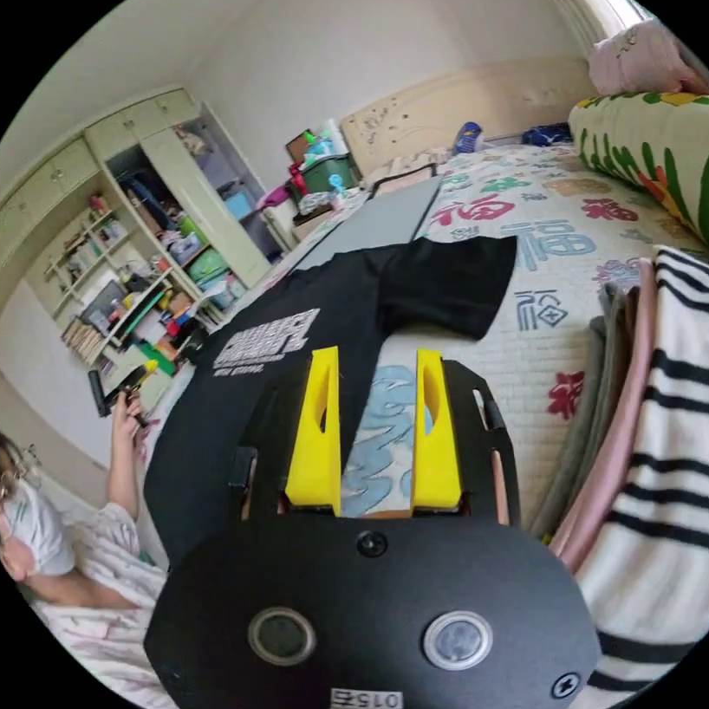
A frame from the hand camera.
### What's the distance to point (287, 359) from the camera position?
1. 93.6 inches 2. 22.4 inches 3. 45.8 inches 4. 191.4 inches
2. 22.4 inches

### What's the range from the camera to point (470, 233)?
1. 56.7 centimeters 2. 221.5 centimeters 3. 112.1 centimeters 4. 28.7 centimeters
1. 56.7 centimeters

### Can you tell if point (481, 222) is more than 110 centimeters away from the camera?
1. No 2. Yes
1. No

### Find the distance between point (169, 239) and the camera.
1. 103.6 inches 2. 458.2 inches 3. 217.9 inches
1. 103.6 inches

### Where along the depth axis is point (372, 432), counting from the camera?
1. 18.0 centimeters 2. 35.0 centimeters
2. 35.0 centimeters

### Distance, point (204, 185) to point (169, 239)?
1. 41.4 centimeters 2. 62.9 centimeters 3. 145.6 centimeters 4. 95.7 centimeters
4. 95.7 centimeters

